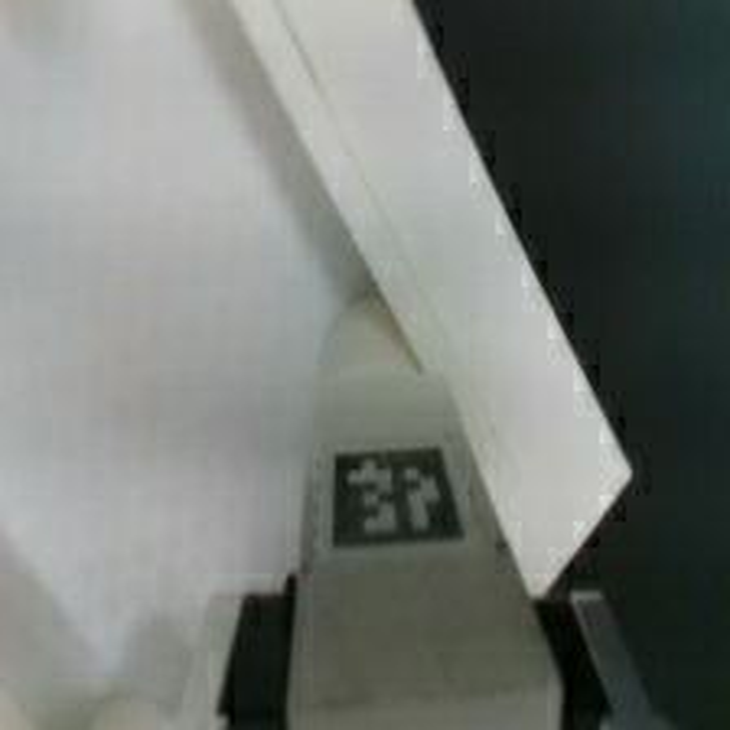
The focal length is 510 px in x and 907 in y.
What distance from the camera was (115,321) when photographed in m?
0.151

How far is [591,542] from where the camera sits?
0.165 meters

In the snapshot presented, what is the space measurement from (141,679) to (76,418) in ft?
0.186

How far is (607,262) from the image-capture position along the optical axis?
146 millimetres

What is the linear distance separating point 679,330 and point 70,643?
202mm

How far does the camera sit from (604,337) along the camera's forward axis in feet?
0.493

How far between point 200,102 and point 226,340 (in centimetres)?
3.8

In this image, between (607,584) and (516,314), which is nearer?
(516,314)

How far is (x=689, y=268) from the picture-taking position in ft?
0.479

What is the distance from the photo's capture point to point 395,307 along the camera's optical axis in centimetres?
12.0

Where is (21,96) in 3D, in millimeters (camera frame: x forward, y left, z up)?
(138, 93, 40)

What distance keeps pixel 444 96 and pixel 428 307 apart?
27 mm

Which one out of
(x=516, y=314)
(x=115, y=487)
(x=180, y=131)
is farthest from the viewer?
(x=115, y=487)

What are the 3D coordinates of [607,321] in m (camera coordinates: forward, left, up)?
(0.149, -0.068, 0.006)

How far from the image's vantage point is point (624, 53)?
0.441 feet

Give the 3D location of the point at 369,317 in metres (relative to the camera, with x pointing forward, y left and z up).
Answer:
(0.137, 0.000, 0.006)

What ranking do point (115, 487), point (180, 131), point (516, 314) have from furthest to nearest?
point (115, 487) > point (180, 131) > point (516, 314)

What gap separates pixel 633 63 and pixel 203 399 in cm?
13.1

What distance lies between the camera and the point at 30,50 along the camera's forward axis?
0.443 ft

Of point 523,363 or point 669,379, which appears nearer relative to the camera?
point 523,363

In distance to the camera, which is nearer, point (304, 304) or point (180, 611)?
point (304, 304)

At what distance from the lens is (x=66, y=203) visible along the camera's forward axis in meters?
0.144

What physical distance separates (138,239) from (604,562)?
152mm
